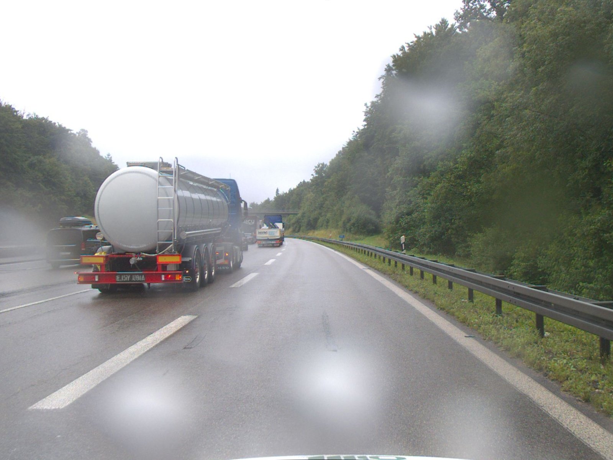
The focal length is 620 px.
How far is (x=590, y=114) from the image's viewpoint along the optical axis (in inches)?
669

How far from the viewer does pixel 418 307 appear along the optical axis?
12318 millimetres

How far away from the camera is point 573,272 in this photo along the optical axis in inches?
738

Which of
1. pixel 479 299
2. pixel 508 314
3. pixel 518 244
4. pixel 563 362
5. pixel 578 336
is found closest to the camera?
pixel 563 362

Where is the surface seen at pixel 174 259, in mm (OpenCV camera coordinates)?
(-3066, 653, 14473)

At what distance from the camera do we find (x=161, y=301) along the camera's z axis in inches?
572

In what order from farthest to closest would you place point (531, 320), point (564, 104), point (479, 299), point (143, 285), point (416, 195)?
point (416, 195) → point (564, 104) → point (143, 285) → point (479, 299) → point (531, 320)

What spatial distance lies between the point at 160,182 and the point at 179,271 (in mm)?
2095

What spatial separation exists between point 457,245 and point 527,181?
36.5ft

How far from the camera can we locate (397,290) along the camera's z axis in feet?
52.6

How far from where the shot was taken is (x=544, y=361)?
22.3 feet

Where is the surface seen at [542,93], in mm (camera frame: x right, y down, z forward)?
(7122, -3916, 18430)

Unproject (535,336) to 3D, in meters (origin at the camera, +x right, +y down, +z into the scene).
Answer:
(3.00, 1.33, 8.04)

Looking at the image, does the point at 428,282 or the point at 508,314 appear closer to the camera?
the point at 508,314

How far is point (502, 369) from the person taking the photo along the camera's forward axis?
22.3ft

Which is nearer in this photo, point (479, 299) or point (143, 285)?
point (479, 299)

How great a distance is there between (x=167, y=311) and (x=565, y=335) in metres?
7.30

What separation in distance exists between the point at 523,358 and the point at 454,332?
74.6 inches

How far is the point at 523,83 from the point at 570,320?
16582 millimetres

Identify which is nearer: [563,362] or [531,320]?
[563,362]

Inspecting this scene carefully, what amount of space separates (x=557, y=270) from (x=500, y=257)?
6.59 m

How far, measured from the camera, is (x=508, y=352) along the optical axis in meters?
7.69

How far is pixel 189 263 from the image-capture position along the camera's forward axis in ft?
47.9
